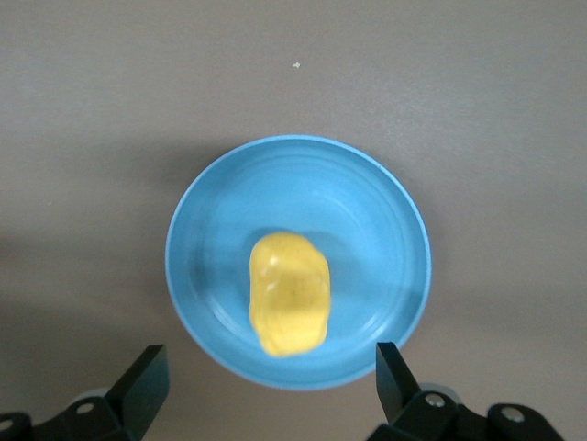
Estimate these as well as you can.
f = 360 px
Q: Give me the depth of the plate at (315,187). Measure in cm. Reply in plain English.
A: In this image, the depth of the plate at (315,187) is roughly 26.9cm.
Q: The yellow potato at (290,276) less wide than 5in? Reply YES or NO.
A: YES
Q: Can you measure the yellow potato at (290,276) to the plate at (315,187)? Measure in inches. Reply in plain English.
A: The segment joining the yellow potato at (290,276) and the plate at (315,187) has a length of 2.7in.
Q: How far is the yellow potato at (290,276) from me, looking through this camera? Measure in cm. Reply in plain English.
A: Relative to the camera, the yellow potato at (290,276) sits at a depth of 24.5cm.
